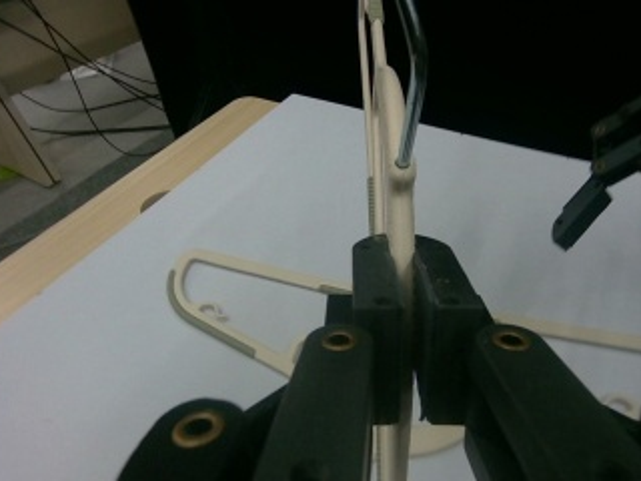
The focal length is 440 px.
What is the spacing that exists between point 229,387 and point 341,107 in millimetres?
396

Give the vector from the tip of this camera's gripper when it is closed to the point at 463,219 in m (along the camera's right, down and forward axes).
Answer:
(0.119, -0.028, 0.300)

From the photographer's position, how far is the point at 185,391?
0.318 meters

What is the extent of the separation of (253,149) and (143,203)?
13.7 centimetres

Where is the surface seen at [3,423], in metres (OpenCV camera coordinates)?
(-0.215, 0.125, 0.317)

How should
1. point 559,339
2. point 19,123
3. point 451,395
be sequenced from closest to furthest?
point 451,395 < point 559,339 < point 19,123

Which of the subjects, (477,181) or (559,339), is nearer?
(559,339)

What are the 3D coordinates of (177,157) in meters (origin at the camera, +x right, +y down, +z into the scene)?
(-0.177, -0.104, 0.562)

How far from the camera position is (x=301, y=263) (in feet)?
1.291

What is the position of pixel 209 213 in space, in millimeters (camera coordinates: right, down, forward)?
(-110, -27, 451)

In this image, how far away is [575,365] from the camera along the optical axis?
0.976 feet

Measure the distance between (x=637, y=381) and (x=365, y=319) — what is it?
310 millimetres

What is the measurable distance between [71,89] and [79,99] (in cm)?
14.5

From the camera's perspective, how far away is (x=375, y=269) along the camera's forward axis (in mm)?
92

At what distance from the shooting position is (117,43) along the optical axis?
5.197ft

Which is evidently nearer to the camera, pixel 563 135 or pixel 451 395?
pixel 451 395

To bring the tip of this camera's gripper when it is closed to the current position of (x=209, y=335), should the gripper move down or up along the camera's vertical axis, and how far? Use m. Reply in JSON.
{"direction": "down", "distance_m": 0.067}

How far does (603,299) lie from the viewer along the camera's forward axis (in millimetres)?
333

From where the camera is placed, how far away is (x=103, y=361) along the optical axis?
1.126 ft

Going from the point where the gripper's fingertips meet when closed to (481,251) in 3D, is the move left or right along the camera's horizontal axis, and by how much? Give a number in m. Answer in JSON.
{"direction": "right", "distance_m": 0.125}

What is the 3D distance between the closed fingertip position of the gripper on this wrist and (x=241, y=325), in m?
0.263

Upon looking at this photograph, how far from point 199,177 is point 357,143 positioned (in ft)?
0.606

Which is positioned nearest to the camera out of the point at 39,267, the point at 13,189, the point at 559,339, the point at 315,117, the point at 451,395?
the point at 451,395

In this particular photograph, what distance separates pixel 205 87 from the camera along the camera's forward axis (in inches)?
54.61

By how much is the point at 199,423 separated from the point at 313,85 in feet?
4.029

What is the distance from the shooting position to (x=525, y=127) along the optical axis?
0.870 metres

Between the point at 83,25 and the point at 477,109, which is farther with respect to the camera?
the point at 83,25
